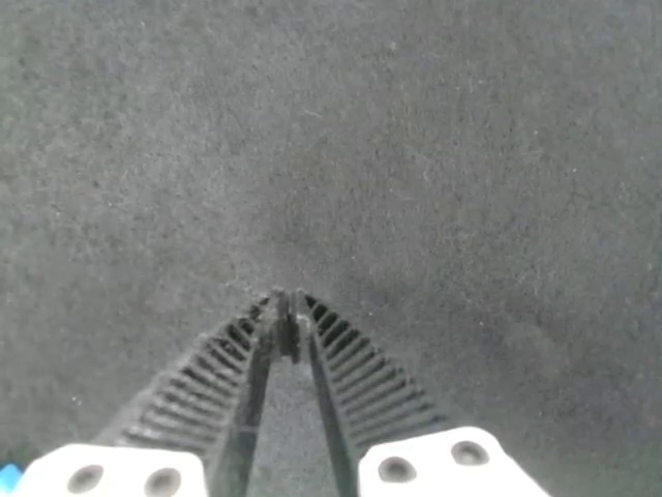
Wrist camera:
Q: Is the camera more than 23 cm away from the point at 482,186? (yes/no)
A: no
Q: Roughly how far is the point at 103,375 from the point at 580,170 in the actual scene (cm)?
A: 15.6 cm
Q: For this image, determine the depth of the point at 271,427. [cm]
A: 14.6 cm
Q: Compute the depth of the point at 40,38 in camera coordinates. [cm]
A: 13.7 cm
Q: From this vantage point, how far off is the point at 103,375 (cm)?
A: 14.6 cm
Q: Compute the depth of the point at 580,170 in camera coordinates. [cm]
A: 13.8 cm
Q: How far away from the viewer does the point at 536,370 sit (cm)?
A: 14.4 cm
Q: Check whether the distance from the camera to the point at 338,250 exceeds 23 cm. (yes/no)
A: no
